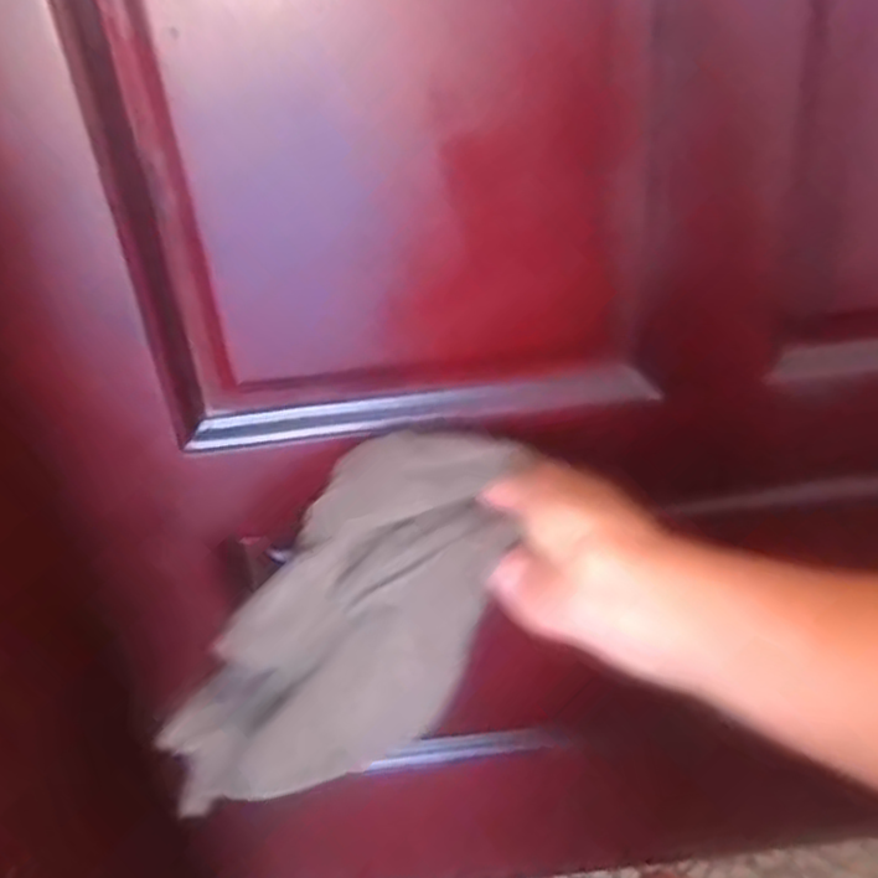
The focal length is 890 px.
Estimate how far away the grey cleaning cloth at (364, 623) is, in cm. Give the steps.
Edges: (455, 434), (192, 816)
Physical span ≈ 24.5 cm
Span in the image = sqrt((455 - 192)^2 + (816 - 434)^2) = 464 px
Distance = focal length * physical span / span in the image = 890 * 24.5 / 464 = 47.0 cm
